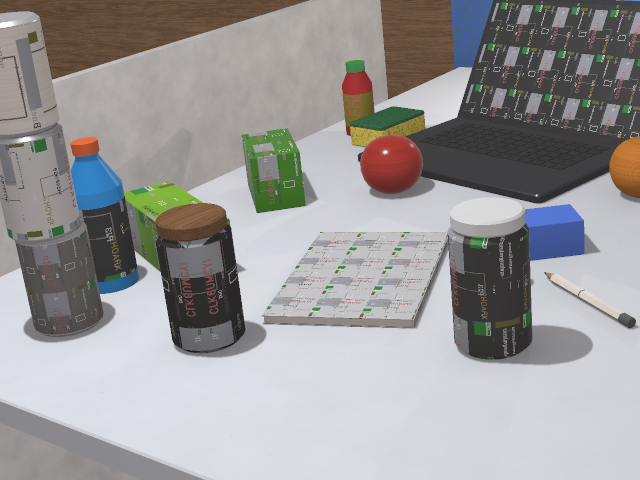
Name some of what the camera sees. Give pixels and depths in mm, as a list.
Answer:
- jar (490, 277): 948 mm
- laptop (542, 100): 1606 mm

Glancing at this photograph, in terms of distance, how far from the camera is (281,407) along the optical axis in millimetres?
944

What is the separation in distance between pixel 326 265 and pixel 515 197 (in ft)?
1.00

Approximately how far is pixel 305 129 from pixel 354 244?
2.685 ft

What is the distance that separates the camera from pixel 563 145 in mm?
1518

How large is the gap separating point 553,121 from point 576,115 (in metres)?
0.04

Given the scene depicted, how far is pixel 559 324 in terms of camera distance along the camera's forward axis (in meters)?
1.04

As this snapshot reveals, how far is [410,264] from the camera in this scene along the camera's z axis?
46.65 inches

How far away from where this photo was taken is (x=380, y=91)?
2224 mm

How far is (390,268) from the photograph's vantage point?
1180 millimetres

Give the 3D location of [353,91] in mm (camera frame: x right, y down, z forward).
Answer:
(53, -234, 1687)

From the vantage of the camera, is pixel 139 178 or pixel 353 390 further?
pixel 139 178

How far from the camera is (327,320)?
1.08 m

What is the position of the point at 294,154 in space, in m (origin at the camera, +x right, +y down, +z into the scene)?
(-0.033, -0.112, 1.402)

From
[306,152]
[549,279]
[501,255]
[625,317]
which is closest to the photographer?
[501,255]

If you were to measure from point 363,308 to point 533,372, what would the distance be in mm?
206

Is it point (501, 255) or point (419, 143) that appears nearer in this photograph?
point (501, 255)

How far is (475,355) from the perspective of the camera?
98.4 centimetres
